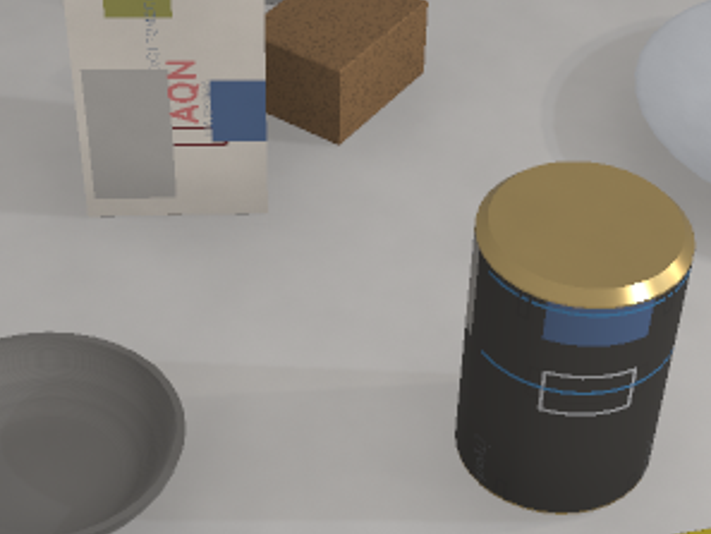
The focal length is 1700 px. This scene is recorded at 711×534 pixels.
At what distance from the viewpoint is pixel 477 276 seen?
0.568 metres

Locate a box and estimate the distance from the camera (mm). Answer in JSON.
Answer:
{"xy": [166, 44], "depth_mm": 676}

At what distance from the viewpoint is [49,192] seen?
74.2cm

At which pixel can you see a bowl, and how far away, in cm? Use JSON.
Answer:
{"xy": [37, 439], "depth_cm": 62.9}

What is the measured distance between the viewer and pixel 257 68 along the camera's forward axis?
68.6cm

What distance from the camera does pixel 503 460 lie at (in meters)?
0.599
